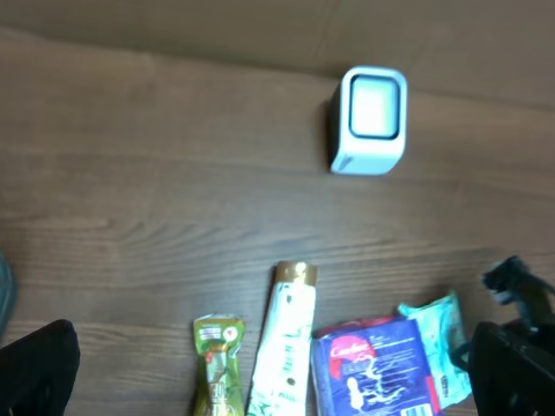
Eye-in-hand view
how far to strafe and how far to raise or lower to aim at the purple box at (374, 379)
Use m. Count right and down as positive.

+0.112, +0.264

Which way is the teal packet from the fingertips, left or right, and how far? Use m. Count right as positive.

+0.210

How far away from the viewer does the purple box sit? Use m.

0.396

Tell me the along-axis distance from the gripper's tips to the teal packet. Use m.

0.289

